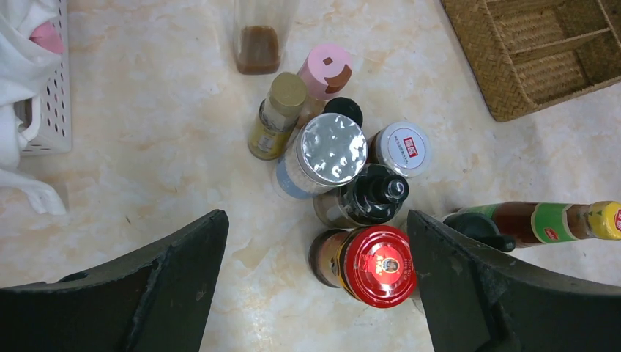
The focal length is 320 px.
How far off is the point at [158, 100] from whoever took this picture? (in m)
In this image, the depth of the point at [158, 100] is roughly 0.363 metres.
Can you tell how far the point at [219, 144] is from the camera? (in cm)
The point at [219, 144] lies at roughly 37.3 centimetres from the camera.
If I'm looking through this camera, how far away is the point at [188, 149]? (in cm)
The point at [188, 149] appears at a camera distance of 36.3 centimetres.
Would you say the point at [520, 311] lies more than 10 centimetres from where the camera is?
no
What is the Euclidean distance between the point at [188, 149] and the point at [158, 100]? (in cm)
Taking depth into account, the point at [188, 149] and the point at [158, 100] are 6.6 centimetres apart.
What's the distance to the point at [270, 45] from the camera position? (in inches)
The point at [270, 45] sits 14.2 inches from the camera.
